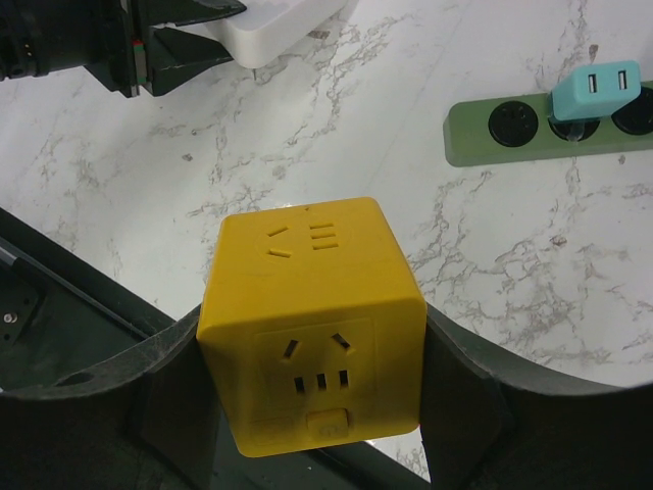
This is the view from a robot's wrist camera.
[request] Let me check the distance from the yellow cube adapter near (311, 329) to the white power strip near (257, 35). Report lengths in meters. Tell me briefly.
[reply] I get 0.277 m.
[request] How wide should I open the fingers to get around the yellow cube adapter? Report lengths in meters. Tell me briefly.
[reply] I'd estimate 0.058 m.
[request] Distance, the green block near (470, 145) to the teal plug near (595, 91)? Report lengths in meters. Tell me briefly.
[reply] About 0.086 m, straight-line.
